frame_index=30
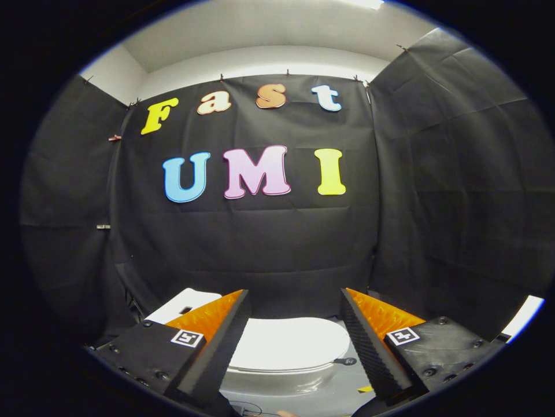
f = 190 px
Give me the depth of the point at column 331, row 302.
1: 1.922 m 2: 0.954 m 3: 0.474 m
2
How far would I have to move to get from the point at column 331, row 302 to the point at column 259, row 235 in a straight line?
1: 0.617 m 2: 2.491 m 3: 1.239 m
1
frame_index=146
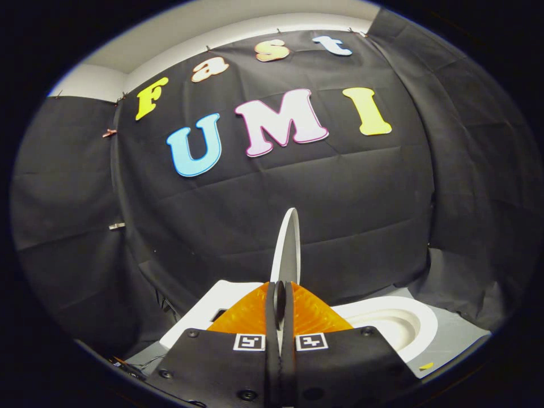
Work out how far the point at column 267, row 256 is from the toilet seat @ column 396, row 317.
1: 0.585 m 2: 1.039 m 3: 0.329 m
1
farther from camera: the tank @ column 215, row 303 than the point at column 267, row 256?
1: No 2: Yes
1
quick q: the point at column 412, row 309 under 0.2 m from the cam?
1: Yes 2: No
2
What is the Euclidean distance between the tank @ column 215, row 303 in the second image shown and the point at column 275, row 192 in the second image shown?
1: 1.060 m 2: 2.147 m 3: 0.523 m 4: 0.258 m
3
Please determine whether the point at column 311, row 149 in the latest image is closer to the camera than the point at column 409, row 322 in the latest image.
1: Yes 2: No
2
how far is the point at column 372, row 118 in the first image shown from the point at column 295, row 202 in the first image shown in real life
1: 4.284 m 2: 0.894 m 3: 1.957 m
2
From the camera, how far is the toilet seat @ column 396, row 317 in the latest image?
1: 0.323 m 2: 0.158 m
1
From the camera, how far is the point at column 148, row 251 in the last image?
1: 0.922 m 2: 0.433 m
1
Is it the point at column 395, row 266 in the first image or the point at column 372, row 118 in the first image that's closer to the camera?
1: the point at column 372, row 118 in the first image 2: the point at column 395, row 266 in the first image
2
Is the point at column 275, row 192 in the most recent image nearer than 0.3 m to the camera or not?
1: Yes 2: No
2
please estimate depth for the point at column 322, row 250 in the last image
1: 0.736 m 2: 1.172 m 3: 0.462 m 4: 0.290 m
1
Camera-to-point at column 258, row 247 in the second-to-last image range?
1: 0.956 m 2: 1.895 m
1
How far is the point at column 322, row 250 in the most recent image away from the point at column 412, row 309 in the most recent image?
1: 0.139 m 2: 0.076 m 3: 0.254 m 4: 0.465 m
4
